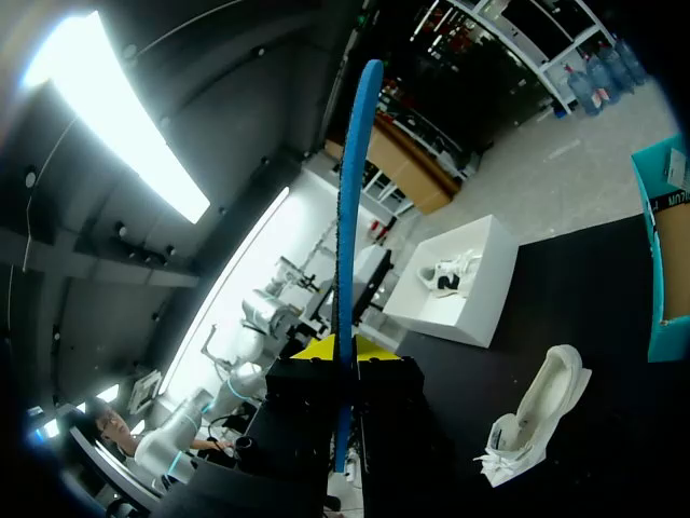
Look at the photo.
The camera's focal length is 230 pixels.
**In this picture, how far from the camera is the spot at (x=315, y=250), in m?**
4.092 meters

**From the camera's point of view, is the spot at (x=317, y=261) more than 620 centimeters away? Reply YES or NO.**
NO

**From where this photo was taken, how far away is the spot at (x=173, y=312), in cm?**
387.7 centimeters

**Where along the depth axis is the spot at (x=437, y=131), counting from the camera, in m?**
2.877 meters

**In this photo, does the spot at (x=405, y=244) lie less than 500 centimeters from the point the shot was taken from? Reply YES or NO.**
YES

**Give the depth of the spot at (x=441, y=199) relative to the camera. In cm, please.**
314.0 centimeters

